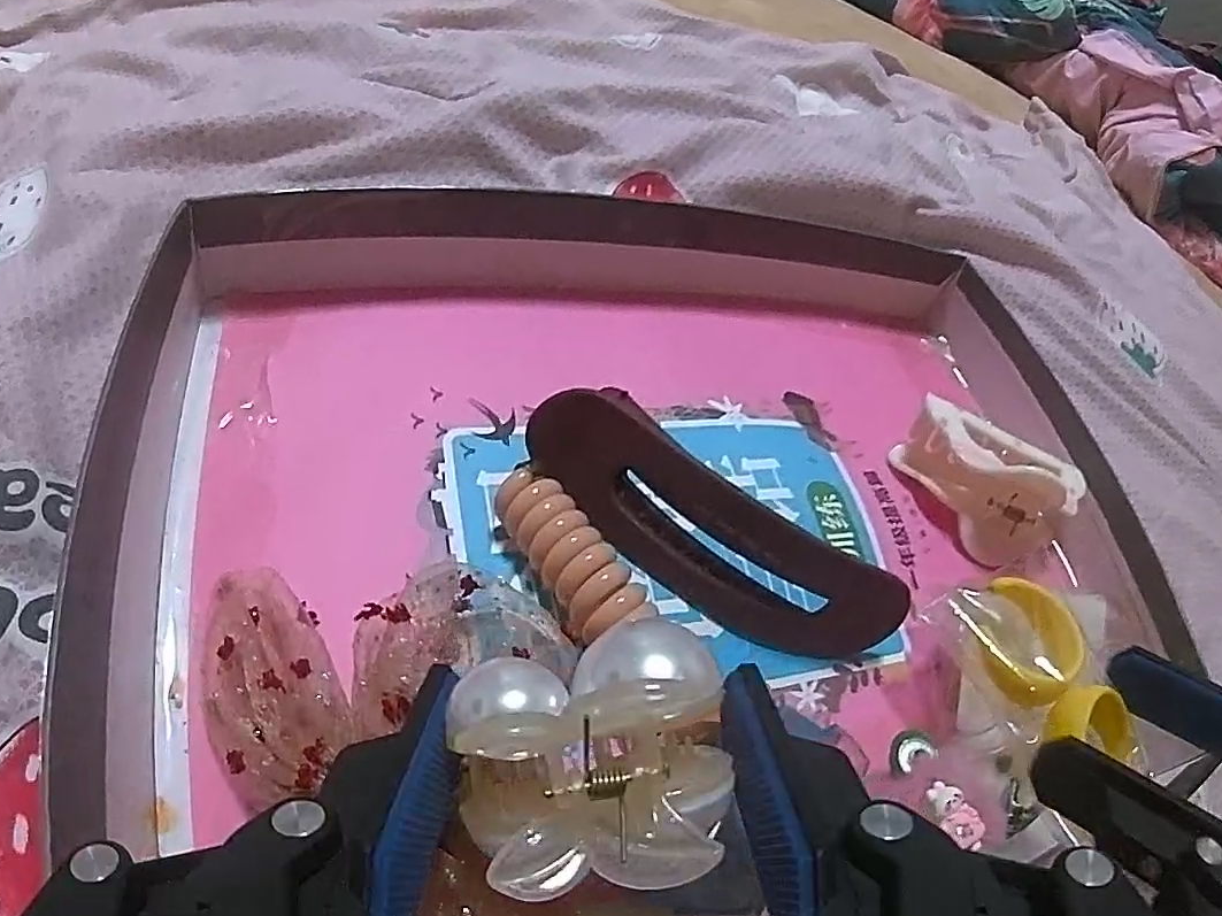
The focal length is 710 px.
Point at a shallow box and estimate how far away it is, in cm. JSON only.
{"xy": [129, 429], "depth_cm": 14.3}
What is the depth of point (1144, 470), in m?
0.269
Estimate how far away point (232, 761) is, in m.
0.118
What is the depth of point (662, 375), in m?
0.226
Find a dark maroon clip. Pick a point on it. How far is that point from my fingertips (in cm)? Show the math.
Where the fingertips would meet: pixel (588, 701), depth: about 13.1 cm
Dark maroon clip: pixel (705, 521), depth: about 16.8 cm
Forward = object depth - fingertip depth = 16.8 - 13.1 = 3.7 cm
Right of the fingertips: about 2.8 cm
Down from the fingertips: about -3.4 cm
Straight-line distance = sqrt(forward^2 + right^2 + down^2) = sqrt(3.7^2 + 2.8^2 + (-3.4)^2) = 5.8 cm
